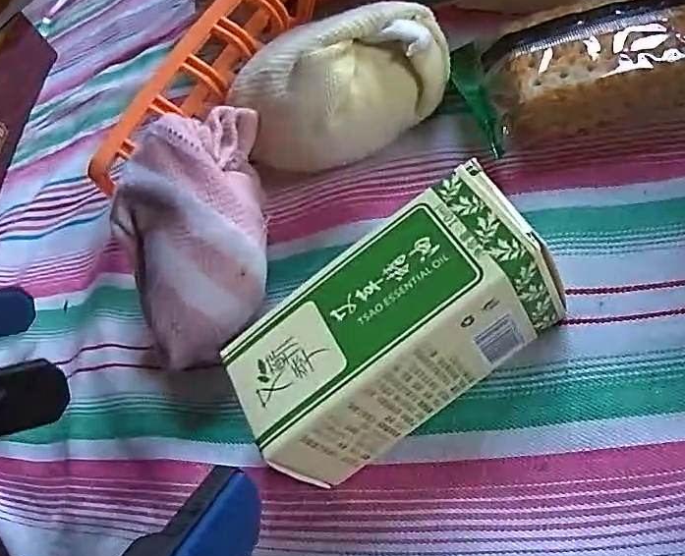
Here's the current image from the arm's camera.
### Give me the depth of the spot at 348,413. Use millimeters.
The camera is 116 millimeters from the spot at 348,413.

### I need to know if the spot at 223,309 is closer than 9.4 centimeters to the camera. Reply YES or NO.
NO

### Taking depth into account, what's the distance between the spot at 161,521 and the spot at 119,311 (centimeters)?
My estimate is 8 centimeters.

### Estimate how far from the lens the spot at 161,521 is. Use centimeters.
Maybe 16 centimeters.

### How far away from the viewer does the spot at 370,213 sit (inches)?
It's roughly 7 inches from the lens.

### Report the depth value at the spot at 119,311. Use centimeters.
Around 21 centimeters.

